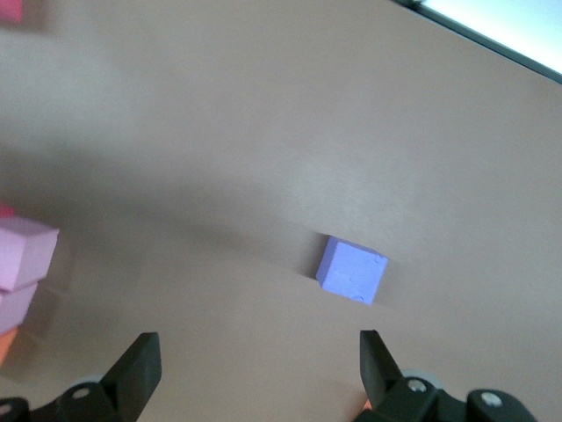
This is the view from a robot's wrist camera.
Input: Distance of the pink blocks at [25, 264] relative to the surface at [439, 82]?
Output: Approx. 55.3 cm
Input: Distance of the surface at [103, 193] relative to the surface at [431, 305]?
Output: Approx. 45.9 cm
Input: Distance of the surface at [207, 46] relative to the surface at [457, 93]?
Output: Approx. 32.7 cm
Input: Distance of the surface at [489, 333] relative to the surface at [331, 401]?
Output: Approx. 23.9 cm
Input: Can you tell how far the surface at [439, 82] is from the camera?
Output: Approx. 44.0 cm
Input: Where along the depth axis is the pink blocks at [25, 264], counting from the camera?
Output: Approx. 38.6 cm
